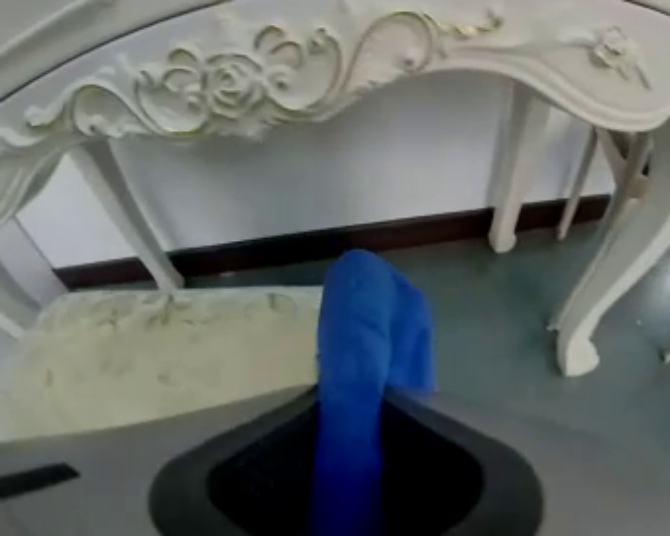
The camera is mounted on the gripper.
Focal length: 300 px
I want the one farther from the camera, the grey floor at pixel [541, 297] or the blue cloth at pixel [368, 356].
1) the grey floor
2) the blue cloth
1)
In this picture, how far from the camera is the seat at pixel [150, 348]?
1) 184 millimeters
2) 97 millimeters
1)
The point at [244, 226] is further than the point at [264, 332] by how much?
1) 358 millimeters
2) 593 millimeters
2)
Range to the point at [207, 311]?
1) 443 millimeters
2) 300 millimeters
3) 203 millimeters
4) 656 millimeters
3)
